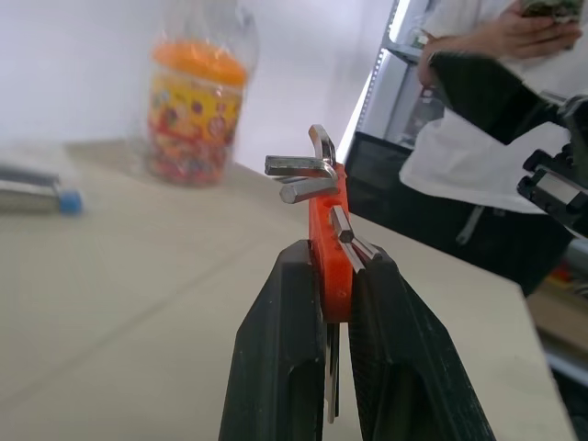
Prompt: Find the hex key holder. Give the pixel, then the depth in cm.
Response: (329, 240), 8.2 cm

